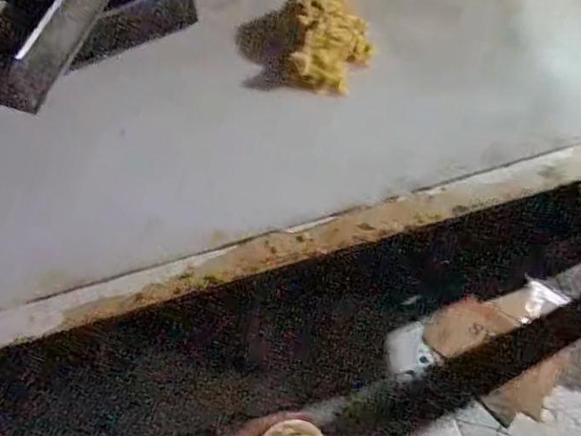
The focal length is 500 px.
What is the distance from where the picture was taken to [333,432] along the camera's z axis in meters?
1.24

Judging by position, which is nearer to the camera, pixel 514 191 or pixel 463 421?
pixel 514 191

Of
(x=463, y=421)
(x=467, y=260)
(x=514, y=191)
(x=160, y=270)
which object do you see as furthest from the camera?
(x=467, y=260)

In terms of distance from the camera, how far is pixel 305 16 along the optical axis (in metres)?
0.62

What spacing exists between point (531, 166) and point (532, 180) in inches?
0.85

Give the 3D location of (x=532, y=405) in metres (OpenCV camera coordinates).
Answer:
(0.635, 0.492, 1.287)

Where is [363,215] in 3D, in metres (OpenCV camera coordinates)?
(0.080, -0.003, 0.554)

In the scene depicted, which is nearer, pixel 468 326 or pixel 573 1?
pixel 573 1

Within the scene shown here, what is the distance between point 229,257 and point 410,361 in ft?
3.19

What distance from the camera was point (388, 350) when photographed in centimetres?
133.4

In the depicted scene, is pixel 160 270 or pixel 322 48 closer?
pixel 160 270

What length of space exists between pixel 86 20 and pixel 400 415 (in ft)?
3.76

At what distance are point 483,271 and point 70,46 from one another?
122.0cm

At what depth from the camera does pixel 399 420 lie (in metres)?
1.27

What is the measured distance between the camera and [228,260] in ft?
1.68

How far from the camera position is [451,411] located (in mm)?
1290

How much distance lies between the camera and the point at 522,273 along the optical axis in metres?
1.41

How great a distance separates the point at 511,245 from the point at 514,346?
282mm

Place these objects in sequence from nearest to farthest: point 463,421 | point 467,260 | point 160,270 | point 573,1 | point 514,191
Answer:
1. point 160,270
2. point 514,191
3. point 573,1
4. point 463,421
5. point 467,260

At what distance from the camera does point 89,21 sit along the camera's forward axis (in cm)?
53.1

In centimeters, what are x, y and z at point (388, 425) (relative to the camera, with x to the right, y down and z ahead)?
(25.2, 53.0, 126.6)

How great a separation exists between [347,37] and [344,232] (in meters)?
0.26

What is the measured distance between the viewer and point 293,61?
602 mm
